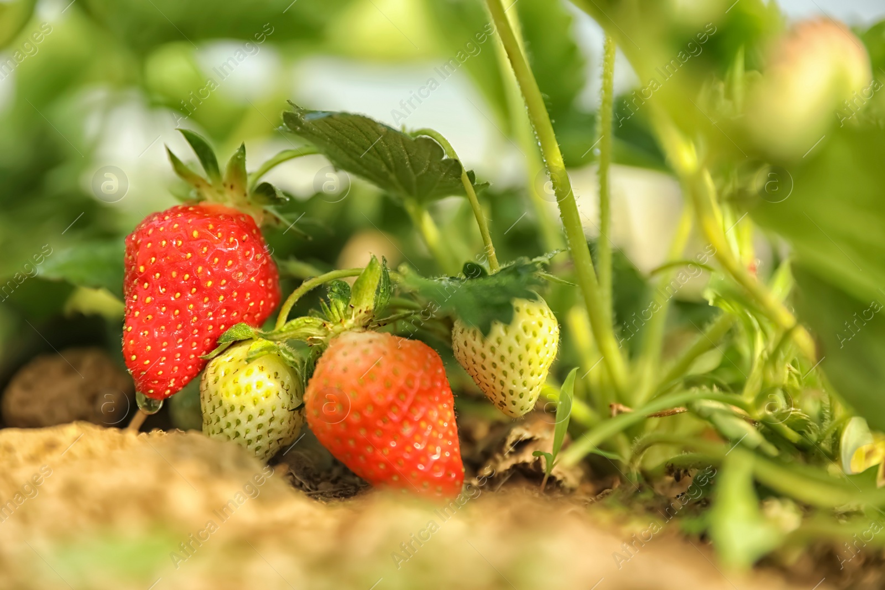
the ripe red strawberry at (190, 291) width across (cm) = 3.2
the unripe green strawberry at (251, 401) width (real) (cm) = 2.1
range to the strawberry stem at (604, 177) (cm) = 20.0
